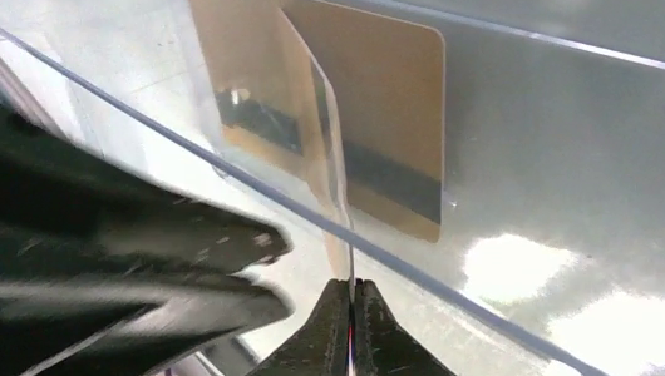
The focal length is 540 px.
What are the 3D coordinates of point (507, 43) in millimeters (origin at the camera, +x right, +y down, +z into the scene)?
(34, -28, 105)

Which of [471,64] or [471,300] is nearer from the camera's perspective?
[471,64]

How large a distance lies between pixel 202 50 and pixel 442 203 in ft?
0.341

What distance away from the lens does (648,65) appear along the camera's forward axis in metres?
0.087

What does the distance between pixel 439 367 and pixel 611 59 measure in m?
0.060

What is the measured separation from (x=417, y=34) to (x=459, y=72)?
0.013m

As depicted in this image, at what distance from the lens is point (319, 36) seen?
0.145 m

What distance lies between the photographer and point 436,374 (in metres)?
0.080

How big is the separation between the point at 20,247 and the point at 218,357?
301 millimetres

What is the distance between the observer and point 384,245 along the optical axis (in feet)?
0.556

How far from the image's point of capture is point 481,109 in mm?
117

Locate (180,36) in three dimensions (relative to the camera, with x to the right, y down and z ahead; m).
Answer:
(-0.055, -0.054, 0.202)

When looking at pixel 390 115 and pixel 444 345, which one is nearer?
pixel 390 115

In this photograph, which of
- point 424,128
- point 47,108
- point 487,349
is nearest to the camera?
point 424,128

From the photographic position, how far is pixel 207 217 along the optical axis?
0.524 ft

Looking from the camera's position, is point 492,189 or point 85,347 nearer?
point 492,189

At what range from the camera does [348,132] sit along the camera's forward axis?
0.502 feet

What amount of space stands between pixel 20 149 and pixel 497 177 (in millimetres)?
119

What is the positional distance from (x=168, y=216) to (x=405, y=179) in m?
0.069

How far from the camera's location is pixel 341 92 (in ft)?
0.486

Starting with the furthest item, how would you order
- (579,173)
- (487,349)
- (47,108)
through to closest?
(47,108) > (487,349) > (579,173)

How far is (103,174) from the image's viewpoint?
0.151 m

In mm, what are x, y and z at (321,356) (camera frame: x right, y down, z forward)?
(-2, 28, 88)
